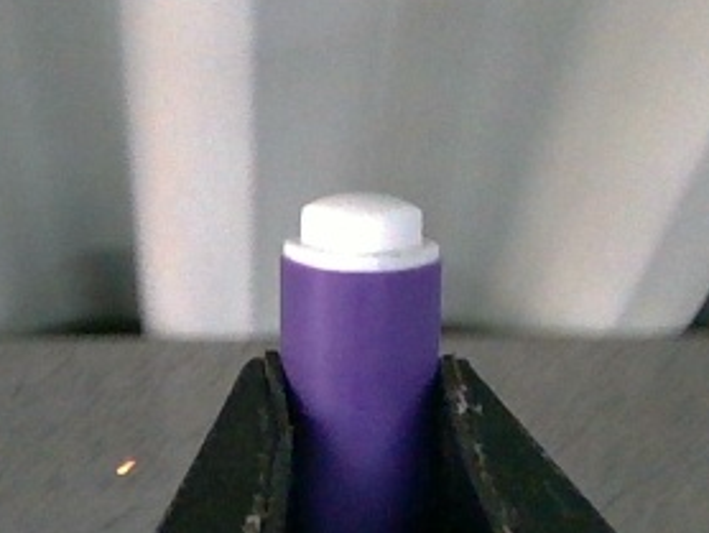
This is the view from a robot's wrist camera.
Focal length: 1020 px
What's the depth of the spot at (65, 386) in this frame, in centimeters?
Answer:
Approximately 41.0 centimeters
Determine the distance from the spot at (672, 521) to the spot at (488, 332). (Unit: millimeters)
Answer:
Approximately 109 millimeters
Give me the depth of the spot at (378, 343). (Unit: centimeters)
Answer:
Approximately 9.1 centimeters
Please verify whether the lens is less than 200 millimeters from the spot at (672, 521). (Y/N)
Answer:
N
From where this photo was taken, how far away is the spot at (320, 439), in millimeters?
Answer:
Approximately 92 millimeters
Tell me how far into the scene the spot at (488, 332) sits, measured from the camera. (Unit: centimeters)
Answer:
Approximately 46.2 centimeters
